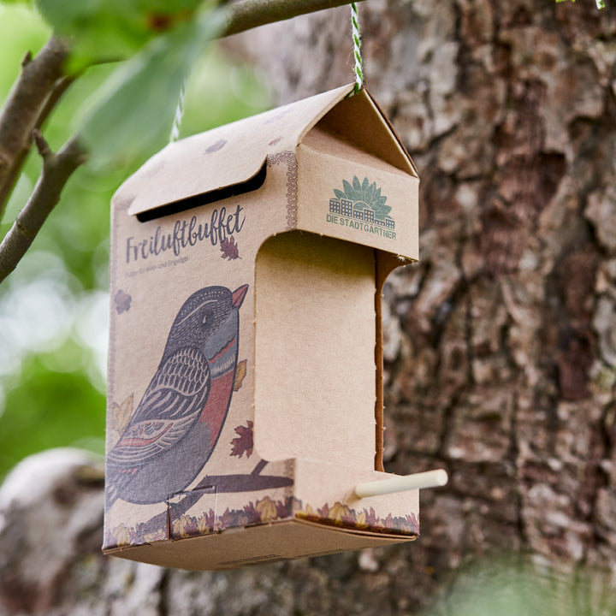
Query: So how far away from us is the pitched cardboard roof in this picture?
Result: About 45.8 centimetres.
